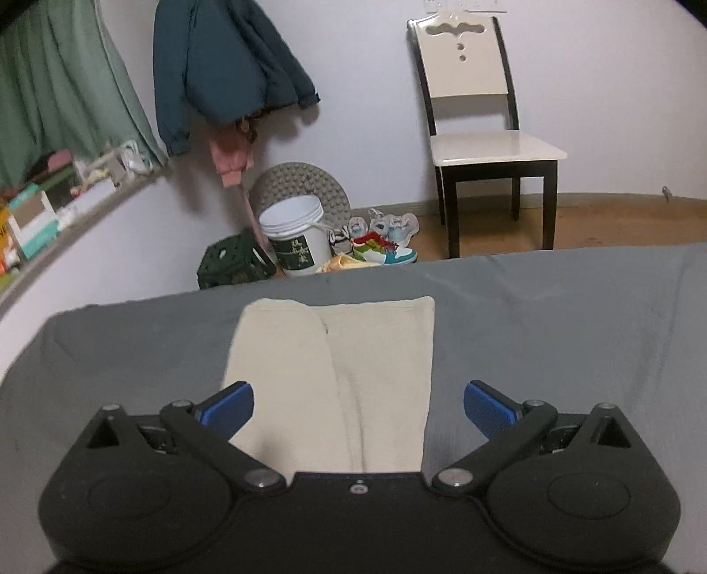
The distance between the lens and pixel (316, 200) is 47 inches.
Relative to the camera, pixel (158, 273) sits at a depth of 41 inches.
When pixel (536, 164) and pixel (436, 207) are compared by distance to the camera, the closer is pixel (536, 164).
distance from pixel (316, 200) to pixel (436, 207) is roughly 22 inches
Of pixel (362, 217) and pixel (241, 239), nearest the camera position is pixel (241, 239).
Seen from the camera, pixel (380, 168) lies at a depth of 53 inches.
